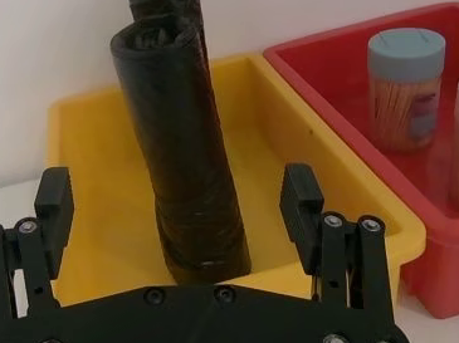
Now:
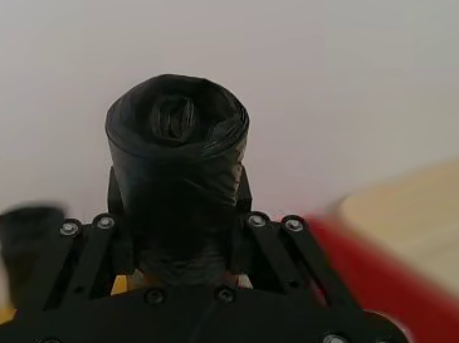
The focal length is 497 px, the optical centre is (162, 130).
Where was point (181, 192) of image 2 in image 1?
moved
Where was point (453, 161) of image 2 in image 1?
out of view
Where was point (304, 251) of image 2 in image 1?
on the gripper
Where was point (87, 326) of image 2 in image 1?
on the gripper
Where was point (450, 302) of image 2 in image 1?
out of view
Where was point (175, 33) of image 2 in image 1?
out of view
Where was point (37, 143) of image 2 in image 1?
out of view
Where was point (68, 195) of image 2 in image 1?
out of view
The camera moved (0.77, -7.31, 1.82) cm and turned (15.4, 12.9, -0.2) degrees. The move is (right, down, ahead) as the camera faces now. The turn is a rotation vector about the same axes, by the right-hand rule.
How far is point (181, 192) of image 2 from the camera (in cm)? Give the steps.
In image 1: it moved, so can't triangulate
Depth by eye ≈ 14.6 cm
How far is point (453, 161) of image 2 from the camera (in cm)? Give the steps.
In image 1: out of view, so can't triangulate
Depth by eye ≈ 55.3 cm
